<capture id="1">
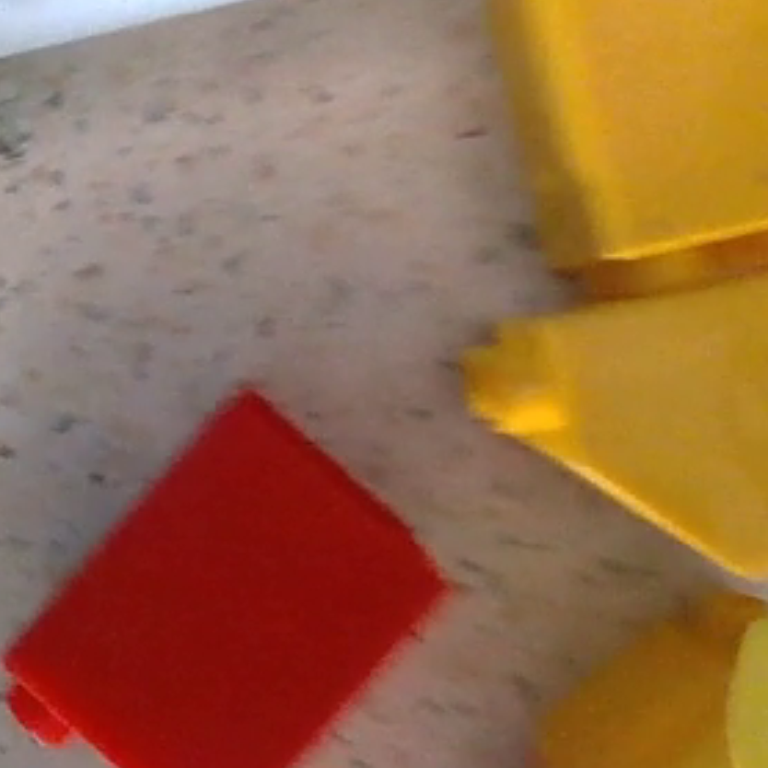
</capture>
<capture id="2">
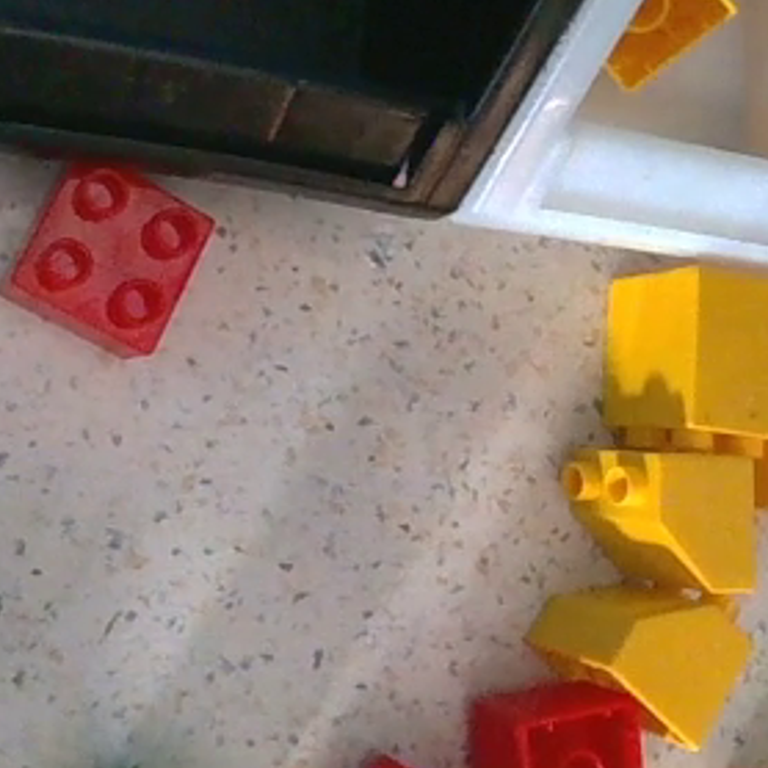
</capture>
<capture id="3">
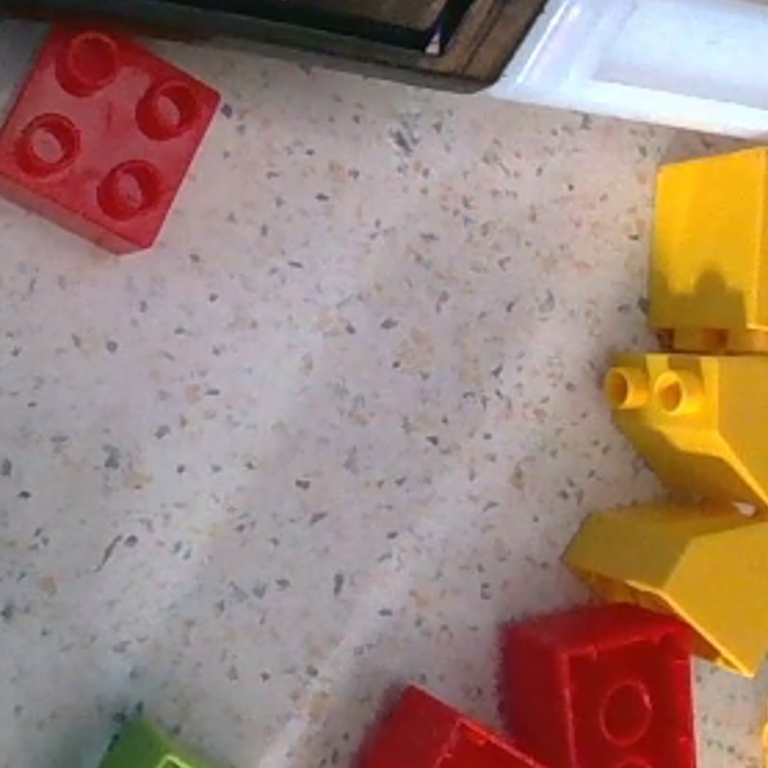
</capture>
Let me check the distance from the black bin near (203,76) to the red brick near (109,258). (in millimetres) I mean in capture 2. 42 mm
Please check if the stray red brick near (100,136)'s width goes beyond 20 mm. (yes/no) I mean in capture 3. yes
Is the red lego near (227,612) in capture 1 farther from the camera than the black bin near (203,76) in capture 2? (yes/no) no
